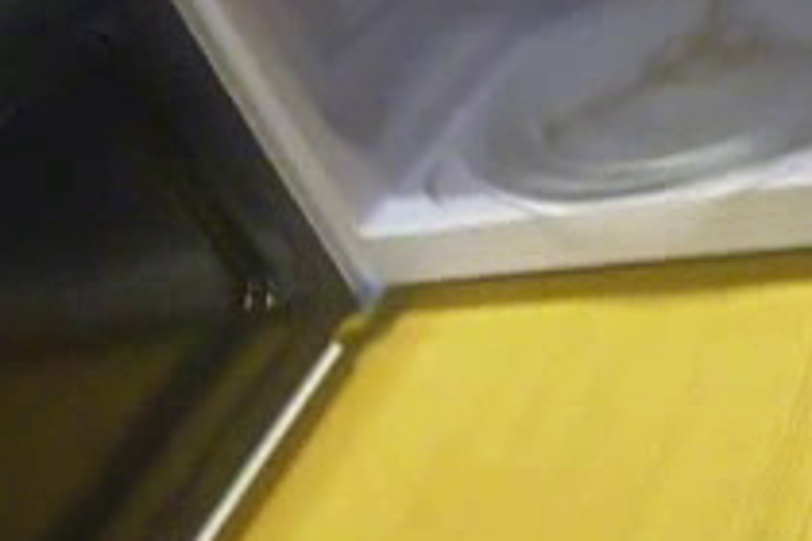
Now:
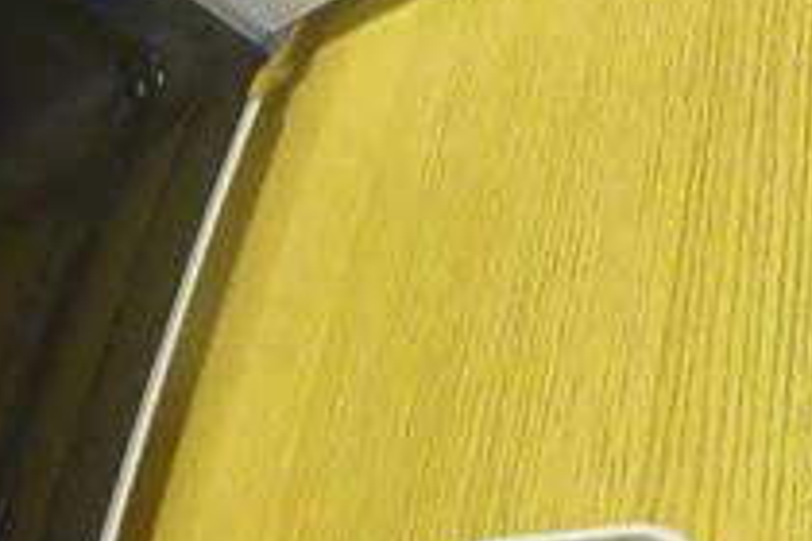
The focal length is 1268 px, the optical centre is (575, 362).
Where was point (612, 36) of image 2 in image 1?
[692, 414]
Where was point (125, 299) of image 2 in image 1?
[171, 492]
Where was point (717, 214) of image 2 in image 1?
out of view
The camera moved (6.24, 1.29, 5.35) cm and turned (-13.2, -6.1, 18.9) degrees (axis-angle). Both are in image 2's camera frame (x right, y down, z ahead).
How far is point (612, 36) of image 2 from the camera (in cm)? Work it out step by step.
Match in image 1: (692, 414)
Lens distortion: too large to triangulate
Estimated depth ≈ 36.6 cm
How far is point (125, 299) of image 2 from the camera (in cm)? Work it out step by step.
Match in image 1: (171, 492)
Lens distortion: too large to triangulate
Estimated depth ≈ 42.0 cm
